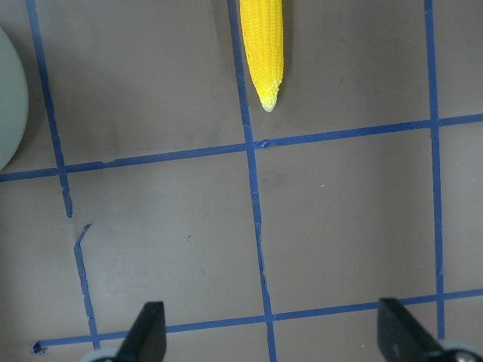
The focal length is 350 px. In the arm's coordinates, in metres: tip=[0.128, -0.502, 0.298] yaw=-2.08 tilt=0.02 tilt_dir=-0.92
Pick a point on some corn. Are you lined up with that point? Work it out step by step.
Corn: pixel (260, 15)
Where the gripper would land: (252, 206)
Error right in the image ≈ 0.011 m
Error up in the image ≈ 0.220 m
Image right, in the arm's axes = (cos(yaw), sin(yaw)) = (cos(-2.08), sin(-2.08)) = (-0.487, -0.873)
Image up, in the arm's axes = (-sin(yaw), cos(yaw)) = (0.873, -0.487)
Move = error right · image right + error up · image up = 0.011 · (-0.487, -0.873) + 0.220 · (0.873, -0.487) = (0.187, -0.117) m
Target = tip + move = (0.128, -0.502) + (0.187, -0.117) = (0.315, -0.619) m
Length of the move = √(0.187² + (-0.117)²) = 0.221 m
Lined up (within 0.02 m)? 0.221 ≥ 0.02, so no
